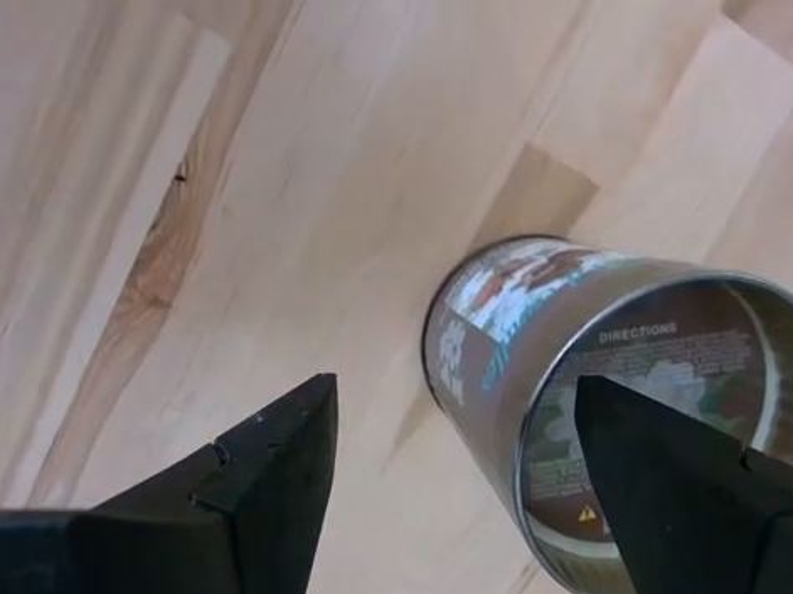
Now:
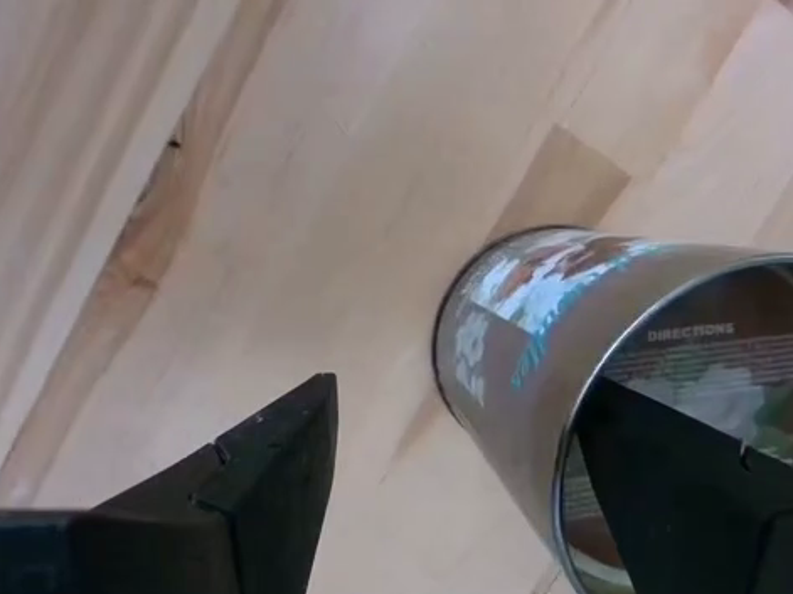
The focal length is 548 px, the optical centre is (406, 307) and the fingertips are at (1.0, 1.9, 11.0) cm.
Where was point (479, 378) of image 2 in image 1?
[458, 381]
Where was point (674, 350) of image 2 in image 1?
[624, 349]
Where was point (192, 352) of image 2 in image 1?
[206, 362]
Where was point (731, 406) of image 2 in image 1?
[677, 396]
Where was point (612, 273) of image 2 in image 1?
[565, 288]
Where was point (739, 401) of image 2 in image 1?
[684, 391]
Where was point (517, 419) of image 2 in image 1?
[487, 419]
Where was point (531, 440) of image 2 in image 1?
[497, 437]
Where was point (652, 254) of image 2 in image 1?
[600, 270]
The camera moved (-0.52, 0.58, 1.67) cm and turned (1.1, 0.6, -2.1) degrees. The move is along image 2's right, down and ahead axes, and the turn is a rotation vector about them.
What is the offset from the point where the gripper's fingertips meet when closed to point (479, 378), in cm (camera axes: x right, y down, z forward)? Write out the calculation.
In image 1: (458, 381)
Lens distortion: small
Without the rotation = (458, 381) rotated by (-1.1, -0.6, 2.1) degrees = (449, 393)
Disparity in x = 449 − 479 = -30 px
Pixels from centre = 449 − 406 = 43 px
Depth = (focal length × move right − pixels from centre × move ahead) / disparity = (548 × (-0.52) − 43 × 1.67) / (-30) = (-284.96 − 71.81) / (-30) = -356.77 / (-30) = 11.9 cm
Right of the camera = (x − centre x) × depth / focal length = (479 − 406) × 11.9 / 548 = 1.6 cm
Down from the camera = (y − centre y) × depth / focal length = (378 − 307) × 11.9 / 548 = 1.5 cm
From the fingertips = (right, down, depth) − fingertips = (1.6, 1.5, 11.9) − (1.0, 1.9, 11.0) = (0.6, -0.4, 0.9) cm
Would closing now pinch that exact spot? maybe
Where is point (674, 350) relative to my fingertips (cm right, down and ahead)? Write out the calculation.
In image 1: (624, 349)
Lens distortion: small
Without the rotation = (624, 349) rotated by (-1.1, -0.6, 2.1) degrees = (616, 367)
Disparity in x = 616 − 674 = -58 px
Pixels from centre = 616 − 406 = 210 px
Depth = (focal length × move right − pixels from centre × move ahead) / disparity = (548 × (-0.52) − 210 × 1.67) / (-58) = (-284.96 − 350.7) / (-58) = -635.66 / (-58) = 11.0 cm
Right of the camera = (x − centre x) × depth / focal length = (674 − 406) × 11.0 / 548 = 5.4 cm
Down from the camera = (y − centre y) × depth / focal length = (350 − 307) × 11.0 / 548 = 0.9 cm
From the fingertips = (right, down, depth) − fingertips = (5.4, 0.9, 11.0) − (1.0, 1.9, 11.0) = (4.4, -1.0, 0.0) cm
Would closing now pinch that exact spot? maybe
